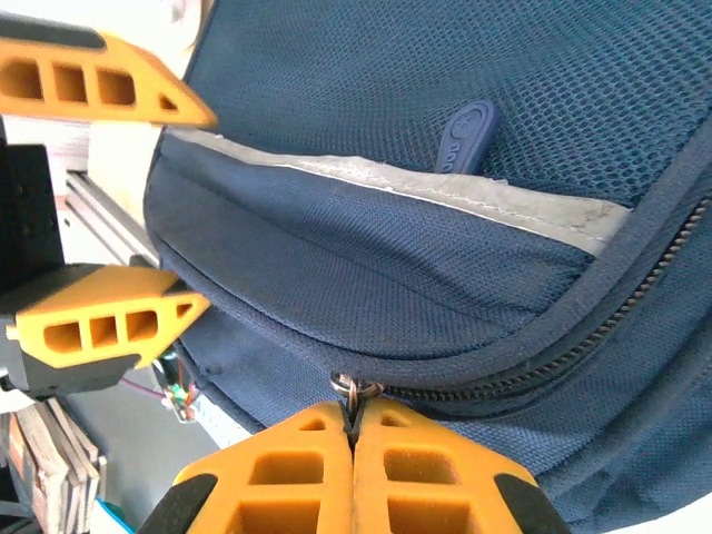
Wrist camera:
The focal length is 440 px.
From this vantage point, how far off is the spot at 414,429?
8 cm
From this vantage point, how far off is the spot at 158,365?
50 cm
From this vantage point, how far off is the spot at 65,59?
12 cm
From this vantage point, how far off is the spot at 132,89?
14 cm
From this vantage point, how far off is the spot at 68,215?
64 cm
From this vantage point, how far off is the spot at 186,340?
17 cm
